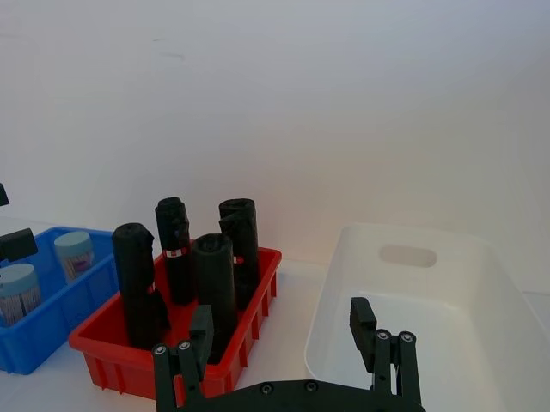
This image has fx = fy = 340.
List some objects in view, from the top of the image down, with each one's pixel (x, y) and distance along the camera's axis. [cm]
black plastic bag roll: [237, 221], 42.7 cm
black plastic bag roll: [173, 223], 45.0 cm
black plastic bag roll: [212, 257], 32.9 cm
black plastic bag roll: [145, 311], 39.2 cm
red plastic bin: [102, 339], 38.3 cm
blue plastic bin: [25, 345], 37.5 cm
white plastic bin: [481, 347], 39.6 cm

